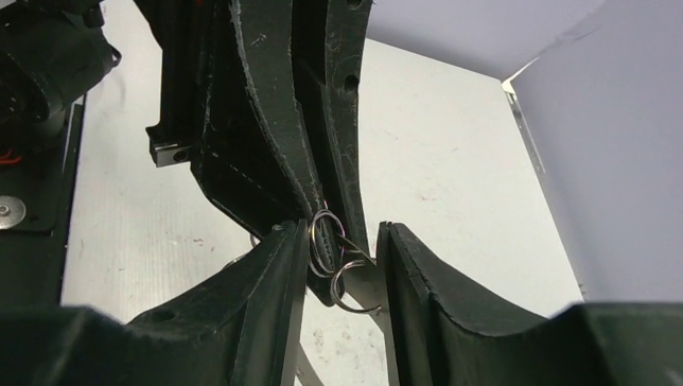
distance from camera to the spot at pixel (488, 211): 69.5 cm.
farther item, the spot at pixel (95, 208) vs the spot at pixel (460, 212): The spot at pixel (460, 212).
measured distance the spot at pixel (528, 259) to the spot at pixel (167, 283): 51.9 cm.
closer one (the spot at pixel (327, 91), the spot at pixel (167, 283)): The spot at pixel (327, 91).
